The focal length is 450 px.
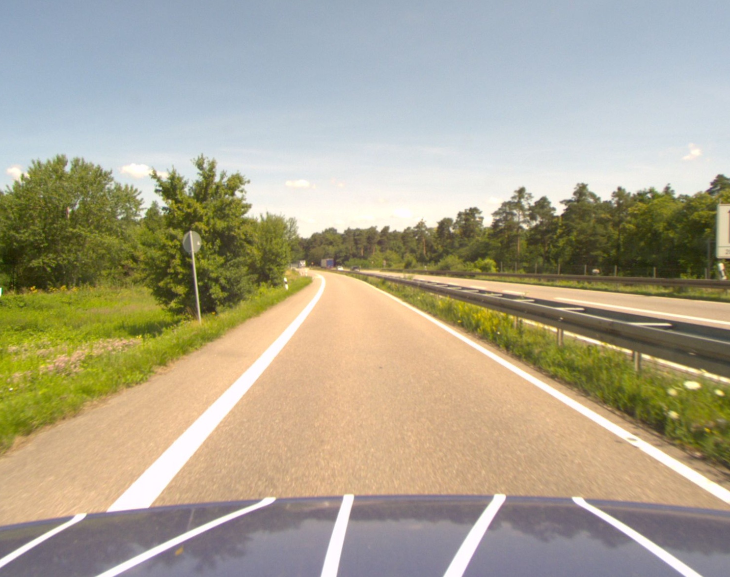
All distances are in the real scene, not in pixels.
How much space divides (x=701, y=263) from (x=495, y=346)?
249 feet

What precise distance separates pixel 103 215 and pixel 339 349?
45439 millimetres

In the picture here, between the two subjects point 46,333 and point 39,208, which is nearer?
point 46,333

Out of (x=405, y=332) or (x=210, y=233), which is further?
(x=210, y=233)

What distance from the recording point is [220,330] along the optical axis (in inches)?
453

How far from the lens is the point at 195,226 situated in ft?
57.7

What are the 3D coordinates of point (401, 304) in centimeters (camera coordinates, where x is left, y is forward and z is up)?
(-147, 1918, -66)

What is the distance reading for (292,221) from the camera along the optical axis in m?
37.4

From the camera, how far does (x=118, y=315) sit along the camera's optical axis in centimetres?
2459

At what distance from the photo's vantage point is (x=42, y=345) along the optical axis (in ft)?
59.4

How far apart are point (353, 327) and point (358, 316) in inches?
104

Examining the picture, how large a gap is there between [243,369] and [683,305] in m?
15.3

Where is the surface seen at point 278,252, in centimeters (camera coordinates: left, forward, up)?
(688, 3444, 281)

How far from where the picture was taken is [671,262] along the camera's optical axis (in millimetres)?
74286

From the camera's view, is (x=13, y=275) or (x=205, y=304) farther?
(x=13, y=275)

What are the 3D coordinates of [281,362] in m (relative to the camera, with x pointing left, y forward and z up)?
(1.55, 8.08, -1.33)

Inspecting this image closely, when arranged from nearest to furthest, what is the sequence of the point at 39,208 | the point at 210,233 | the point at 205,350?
1. the point at 205,350
2. the point at 210,233
3. the point at 39,208

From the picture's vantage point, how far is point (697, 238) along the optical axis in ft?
230

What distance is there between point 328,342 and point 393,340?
1.47 m

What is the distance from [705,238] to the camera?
67195 mm

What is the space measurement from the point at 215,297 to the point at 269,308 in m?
2.18

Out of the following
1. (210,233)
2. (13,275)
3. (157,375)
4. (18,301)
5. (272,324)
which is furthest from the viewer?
(13,275)

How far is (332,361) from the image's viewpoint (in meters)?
8.05
